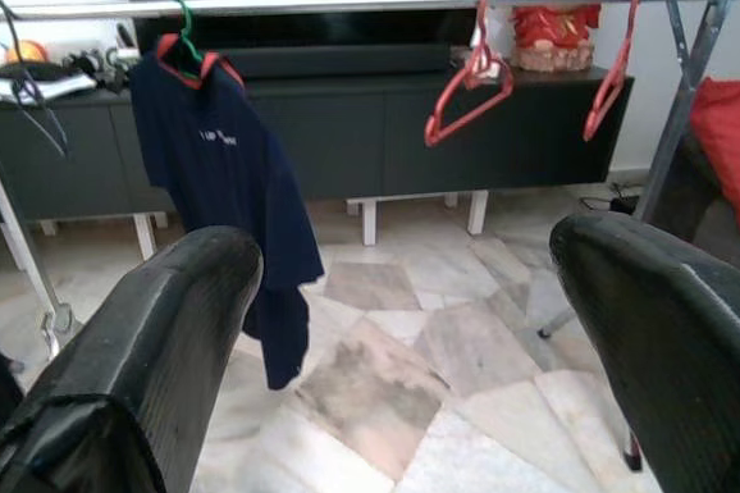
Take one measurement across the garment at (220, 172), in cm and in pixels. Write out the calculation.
Real span ≈ 52.8 cm
Endpoints: (151, 53), (308, 323)
Apparent span = sqrt((308 - 151)^2 + (323 - 53)^2) = 312 px
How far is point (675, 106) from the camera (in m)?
0.856
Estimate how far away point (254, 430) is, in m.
1.058
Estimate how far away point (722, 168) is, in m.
1.050
